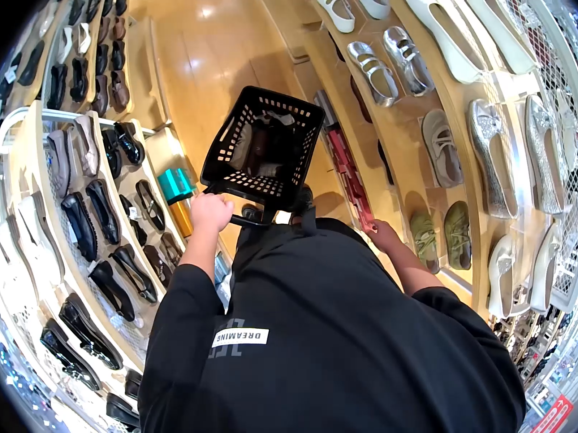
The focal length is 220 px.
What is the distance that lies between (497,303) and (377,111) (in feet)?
2.077

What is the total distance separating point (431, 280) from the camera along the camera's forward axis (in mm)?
424

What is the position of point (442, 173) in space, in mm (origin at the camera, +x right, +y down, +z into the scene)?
(416, -121, 497)

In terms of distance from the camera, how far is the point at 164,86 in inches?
45.48

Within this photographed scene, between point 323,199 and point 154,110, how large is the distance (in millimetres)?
1266

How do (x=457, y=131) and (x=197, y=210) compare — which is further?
(x=197, y=210)

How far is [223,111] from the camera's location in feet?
4.162

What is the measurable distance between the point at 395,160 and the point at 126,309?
1046mm

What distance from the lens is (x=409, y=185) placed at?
633mm

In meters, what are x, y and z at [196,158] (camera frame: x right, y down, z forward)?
(-0.591, -0.366, 1.290)

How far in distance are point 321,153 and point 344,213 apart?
533 mm

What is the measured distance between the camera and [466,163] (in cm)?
31.2

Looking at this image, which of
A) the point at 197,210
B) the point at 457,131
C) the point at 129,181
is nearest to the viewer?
the point at 457,131

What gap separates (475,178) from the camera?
0.310m

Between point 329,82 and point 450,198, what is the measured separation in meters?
0.675

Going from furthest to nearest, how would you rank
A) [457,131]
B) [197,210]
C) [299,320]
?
[197,210] → [457,131] → [299,320]

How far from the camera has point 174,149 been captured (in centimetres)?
120.3

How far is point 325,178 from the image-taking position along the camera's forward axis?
1349 mm

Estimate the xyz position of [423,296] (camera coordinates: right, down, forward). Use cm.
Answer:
(24.0, 14.5, 32.9)

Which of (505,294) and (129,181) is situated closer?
(505,294)

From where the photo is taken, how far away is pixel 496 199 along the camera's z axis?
273 mm

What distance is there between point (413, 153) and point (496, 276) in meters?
0.448
